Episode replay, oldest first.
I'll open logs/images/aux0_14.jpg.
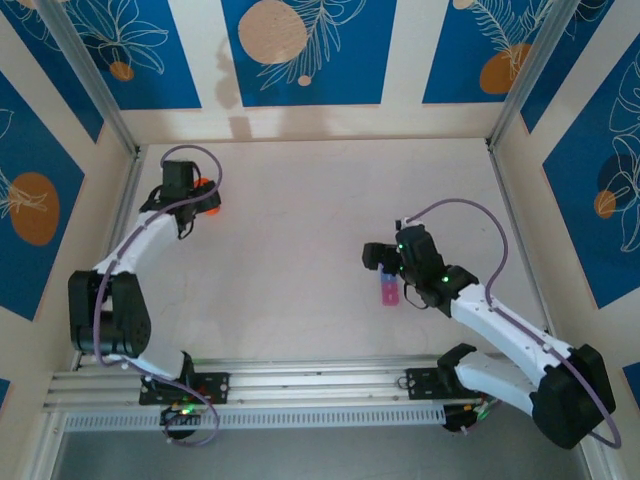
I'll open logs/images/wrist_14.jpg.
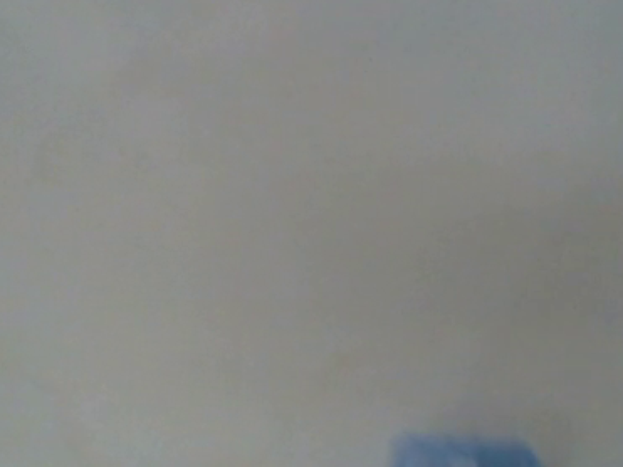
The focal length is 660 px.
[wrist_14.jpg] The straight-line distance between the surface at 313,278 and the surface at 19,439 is 12.9 cm.
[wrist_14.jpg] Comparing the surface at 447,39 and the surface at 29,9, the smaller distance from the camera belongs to the surface at 447,39.
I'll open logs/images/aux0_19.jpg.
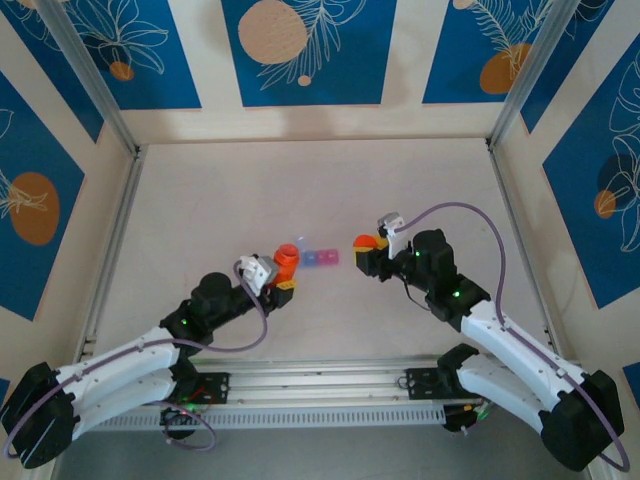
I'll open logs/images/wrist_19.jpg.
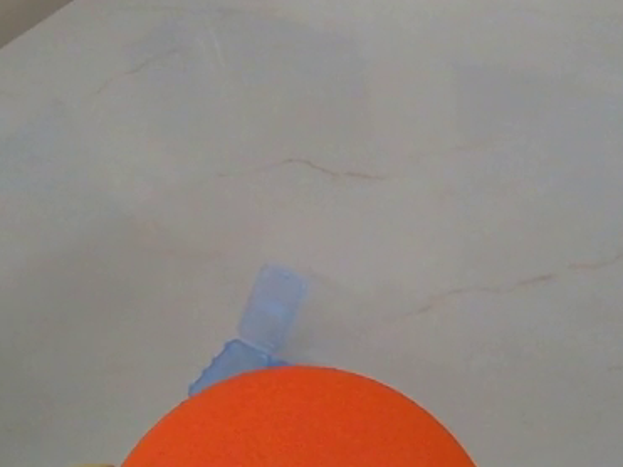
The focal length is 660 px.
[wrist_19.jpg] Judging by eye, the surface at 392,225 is 39.4 cm from the camera.
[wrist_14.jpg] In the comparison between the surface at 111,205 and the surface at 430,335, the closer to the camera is the surface at 430,335.
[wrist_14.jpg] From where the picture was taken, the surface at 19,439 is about 24.5 cm away.
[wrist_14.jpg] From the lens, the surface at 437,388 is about 21.4 cm away.
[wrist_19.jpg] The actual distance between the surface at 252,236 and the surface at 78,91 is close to 27.3 cm.
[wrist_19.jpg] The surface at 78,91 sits 58.5 cm from the camera.
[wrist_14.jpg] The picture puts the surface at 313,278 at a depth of 24.0 cm.
